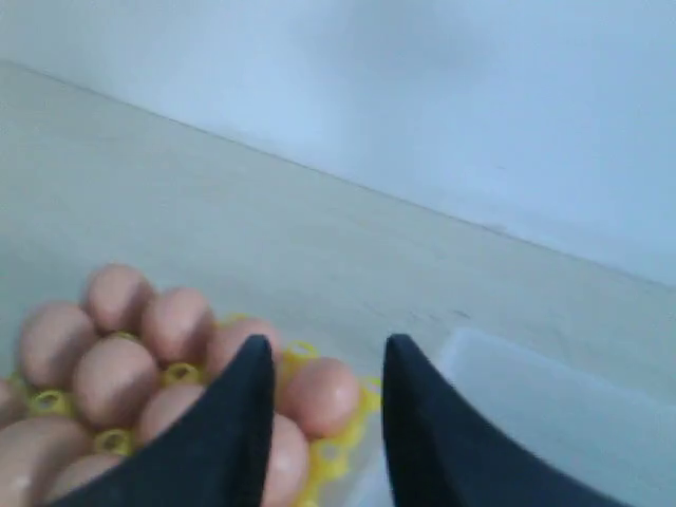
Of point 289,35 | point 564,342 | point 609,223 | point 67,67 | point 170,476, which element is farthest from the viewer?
point 67,67

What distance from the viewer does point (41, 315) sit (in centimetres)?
29.4

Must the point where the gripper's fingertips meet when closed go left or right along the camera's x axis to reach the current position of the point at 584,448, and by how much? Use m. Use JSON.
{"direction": "right", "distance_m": 0.151}

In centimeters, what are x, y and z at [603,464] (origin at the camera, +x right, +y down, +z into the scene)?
(15.7, 13.7, 30.9)

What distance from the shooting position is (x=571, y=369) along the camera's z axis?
0.36 m

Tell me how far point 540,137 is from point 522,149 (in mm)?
18

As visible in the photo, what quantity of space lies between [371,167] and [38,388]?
0.35 m

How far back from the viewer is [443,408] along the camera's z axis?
81 mm

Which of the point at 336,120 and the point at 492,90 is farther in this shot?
the point at 336,120

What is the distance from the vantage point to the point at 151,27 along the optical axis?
1.971ft

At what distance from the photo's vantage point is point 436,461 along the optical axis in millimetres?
70

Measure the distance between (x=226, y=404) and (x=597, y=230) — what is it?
0.44 metres

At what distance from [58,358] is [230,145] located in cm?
37.1

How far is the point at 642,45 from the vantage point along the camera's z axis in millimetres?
358

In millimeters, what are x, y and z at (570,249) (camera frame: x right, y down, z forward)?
(209, 16, 467)

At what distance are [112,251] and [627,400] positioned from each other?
411mm

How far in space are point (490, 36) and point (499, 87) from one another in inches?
1.58

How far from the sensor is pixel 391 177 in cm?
52.7

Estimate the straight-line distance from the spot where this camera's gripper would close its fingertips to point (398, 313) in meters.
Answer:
0.29

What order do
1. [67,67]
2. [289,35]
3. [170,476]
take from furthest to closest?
[67,67]
[289,35]
[170,476]

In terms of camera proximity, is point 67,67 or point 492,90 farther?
point 67,67

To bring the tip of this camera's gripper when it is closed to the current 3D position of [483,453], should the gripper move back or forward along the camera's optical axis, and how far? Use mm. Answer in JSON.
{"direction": "back", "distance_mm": 49}

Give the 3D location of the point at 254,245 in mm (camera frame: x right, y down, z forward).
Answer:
(-74, 12, 466)

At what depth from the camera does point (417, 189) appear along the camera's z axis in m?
0.52

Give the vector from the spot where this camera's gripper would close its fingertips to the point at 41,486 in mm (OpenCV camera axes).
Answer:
(-131, 82, 114)

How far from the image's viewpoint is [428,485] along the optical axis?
6.6 centimetres

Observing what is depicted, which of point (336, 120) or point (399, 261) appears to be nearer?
point (399, 261)
